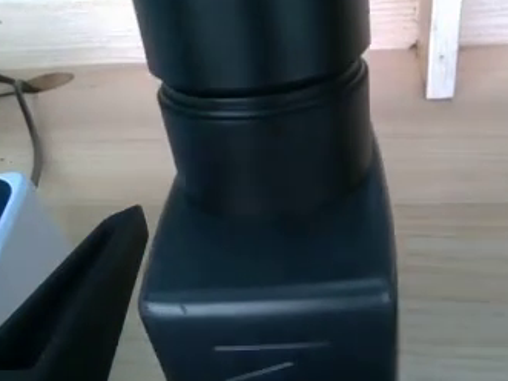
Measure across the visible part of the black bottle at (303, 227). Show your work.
Actual size: about 3.5 cm
Endpoints: (155, 233), (391, 224)
Size in pixels = sqrt((391 - 155)^2 + (233 - 224)^2) = 236 px
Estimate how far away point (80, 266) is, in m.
0.098
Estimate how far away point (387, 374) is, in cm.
7.0
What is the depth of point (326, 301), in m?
0.063
